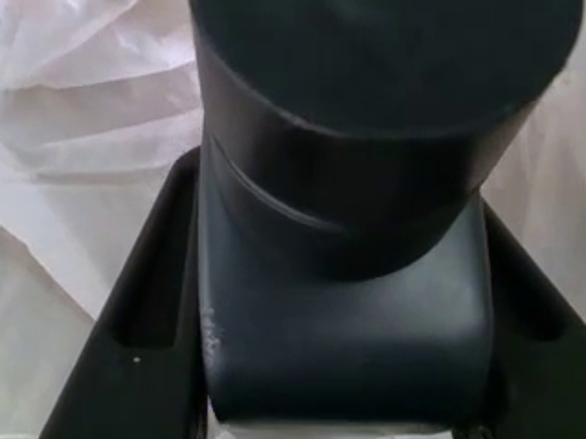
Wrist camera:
Q: Can you tell if point (10, 294) is closer to the camera than point (476, 329)?
A: Nope
Q: Distance from point (186, 382) to point (28, 230)?
A: 139 millimeters
Q: Estimate the extra distance from the camera to point (28, 230) compared with point (507, 428).
A: 117 millimeters
